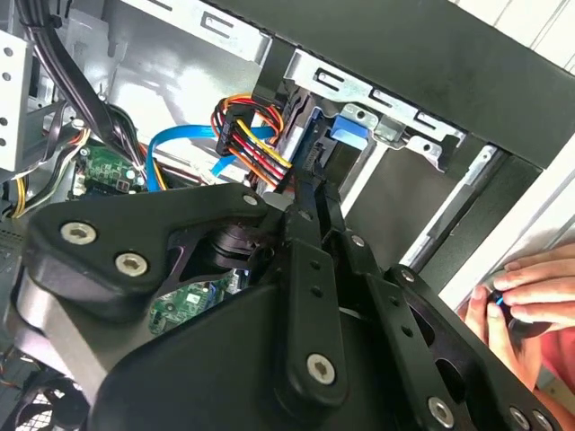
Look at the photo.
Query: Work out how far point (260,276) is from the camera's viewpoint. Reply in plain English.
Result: From where the picture was taken, point (260,276) is about 10.9 cm away.
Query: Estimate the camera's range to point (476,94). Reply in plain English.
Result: The photo places point (476,94) at a depth of 14.1 cm.
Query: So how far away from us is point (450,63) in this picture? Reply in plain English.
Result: The z-distance from the camera to point (450,63) is 13.6 cm.
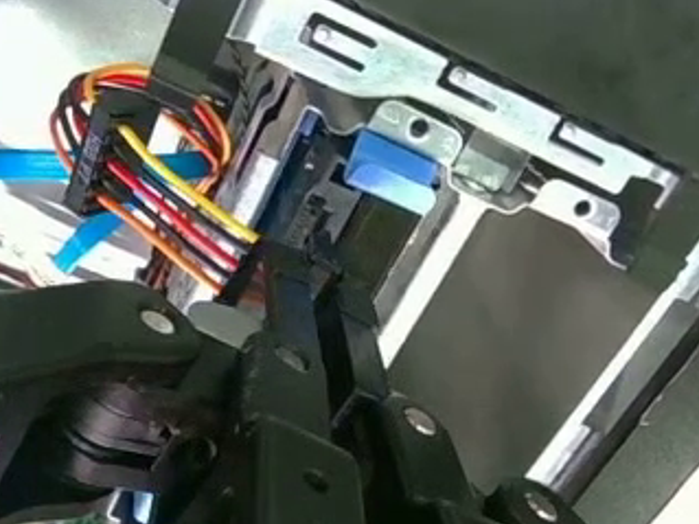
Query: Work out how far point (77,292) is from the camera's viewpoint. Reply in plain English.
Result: From where the picture was taken, point (77,292) is about 10.4 cm away.
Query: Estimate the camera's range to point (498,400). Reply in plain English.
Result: The photo places point (498,400) at a depth of 23.5 cm.
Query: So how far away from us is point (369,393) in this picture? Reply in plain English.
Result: The z-distance from the camera to point (369,393) is 12.8 cm.
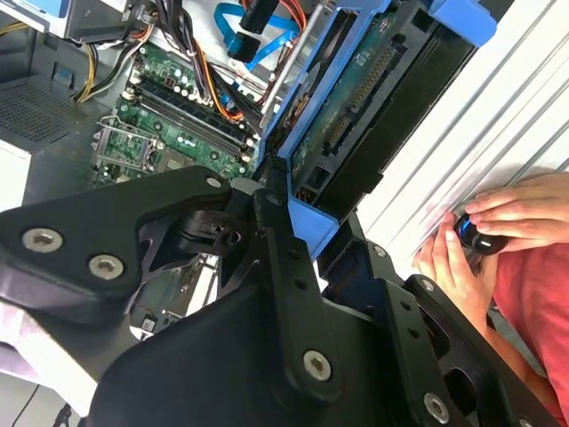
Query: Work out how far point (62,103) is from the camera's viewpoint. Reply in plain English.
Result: From where the picture was taken, point (62,103) is about 38.2 cm away.
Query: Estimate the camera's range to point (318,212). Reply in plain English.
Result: The photo places point (318,212) at a depth of 12.0 cm.
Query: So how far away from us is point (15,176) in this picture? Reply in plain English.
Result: The z-distance from the camera to point (15,176) is 30.8 cm.
